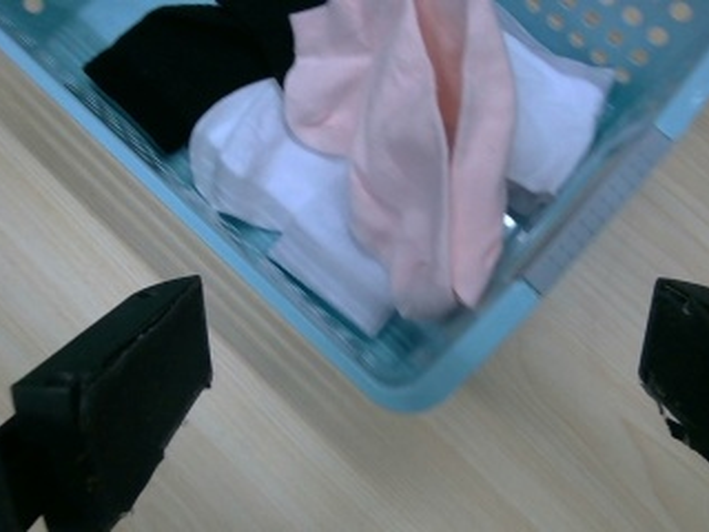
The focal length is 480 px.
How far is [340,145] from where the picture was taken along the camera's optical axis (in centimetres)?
25.1

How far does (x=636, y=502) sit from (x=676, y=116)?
18.5 centimetres

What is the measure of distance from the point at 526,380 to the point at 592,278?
2.56 inches

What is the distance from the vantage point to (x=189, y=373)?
0.09 m

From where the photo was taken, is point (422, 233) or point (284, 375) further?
point (284, 375)

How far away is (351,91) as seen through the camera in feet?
0.79

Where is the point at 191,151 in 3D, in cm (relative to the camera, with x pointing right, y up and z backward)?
(-8.3, 5.9, -25.3)

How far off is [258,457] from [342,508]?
49 millimetres

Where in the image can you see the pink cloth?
(435, 167)

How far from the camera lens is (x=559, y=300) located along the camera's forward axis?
0.25m

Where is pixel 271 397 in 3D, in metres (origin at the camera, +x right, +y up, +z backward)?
(-0.042, -0.067, -0.248)

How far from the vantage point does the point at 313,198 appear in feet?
0.82

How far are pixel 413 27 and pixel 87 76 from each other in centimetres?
18.5

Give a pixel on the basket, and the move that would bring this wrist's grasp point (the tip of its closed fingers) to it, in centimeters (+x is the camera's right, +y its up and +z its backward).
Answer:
[435, 389], offset (1.2, -3.5, -5.0)

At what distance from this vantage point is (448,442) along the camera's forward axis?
241mm

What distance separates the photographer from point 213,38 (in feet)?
0.87

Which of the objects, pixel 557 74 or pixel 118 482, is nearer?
pixel 118 482

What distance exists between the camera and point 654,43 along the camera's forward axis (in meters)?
0.21

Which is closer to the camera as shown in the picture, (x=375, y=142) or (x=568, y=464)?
(x=375, y=142)
